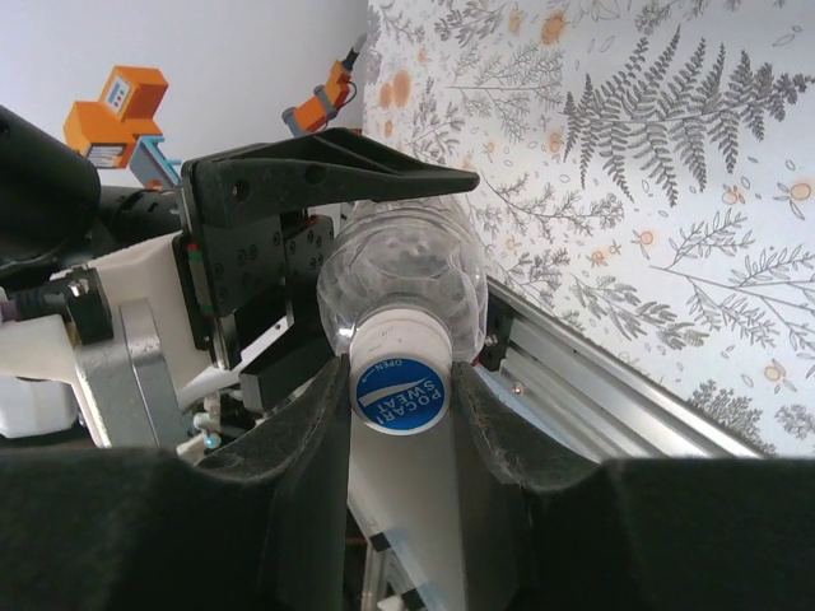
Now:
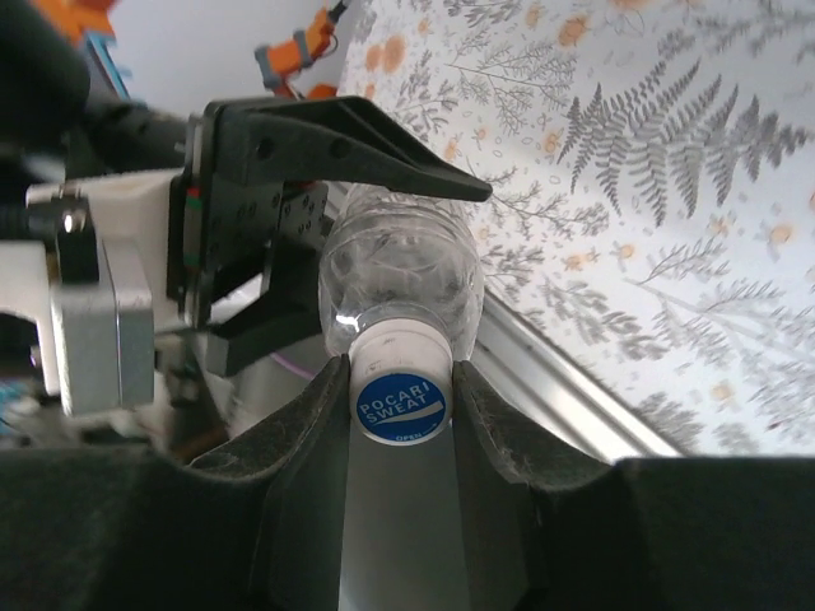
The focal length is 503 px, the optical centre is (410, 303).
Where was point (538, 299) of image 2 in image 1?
[572, 301]
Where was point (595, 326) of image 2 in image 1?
[631, 320]
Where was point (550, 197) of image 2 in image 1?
[564, 197]
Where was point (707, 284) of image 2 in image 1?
[735, 258]
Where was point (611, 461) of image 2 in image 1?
on the gripper
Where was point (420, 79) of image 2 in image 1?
[428, 106]
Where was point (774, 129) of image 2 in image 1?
[770, 82]
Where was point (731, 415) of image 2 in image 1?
[789, 396]
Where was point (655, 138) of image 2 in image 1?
[651, 116]
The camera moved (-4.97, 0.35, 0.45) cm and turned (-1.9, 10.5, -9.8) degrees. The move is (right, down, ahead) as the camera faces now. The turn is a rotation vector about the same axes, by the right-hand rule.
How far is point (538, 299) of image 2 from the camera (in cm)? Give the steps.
Same point in image 1: (572, 301)
Lens distortion: small
With the camera's turn undone = (572, 301) rotated by (1.9, -10.5, 9.8) degrees = (475, 304)
Disparity in x = 475 - 538 = -63 px
Pixels from centre = 475 - 410 = 65 px
Depth = (focal length * move right - pixels from centre * move ahead) / disparity = (503 * (-4.97) - 65 * 0.45) / (-63) = (-2499.91 - 29.25) / (-63) = -2529.16 / (-63) = 40.1 cm
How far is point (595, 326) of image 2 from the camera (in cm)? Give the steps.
Same point in image 1: (631, 320)
Lens distortion: small
With the camera's turn undone = (631, 320) rotated by (1.9, -10.5, 9.8) degrees = (524, 330)
Disparity in x = 524 - 595 = -71 px
Pixels from centre = 524 - 410 = 114 px
Depth = (focal length * move right - pixels from centre * move ahead) / disparity = (503 * (-4.97) - 114 * 0.45) / (-71) = (-2499.91 - 51.3) / (-71) = -2551.21 / (-71) = 35.9 cm
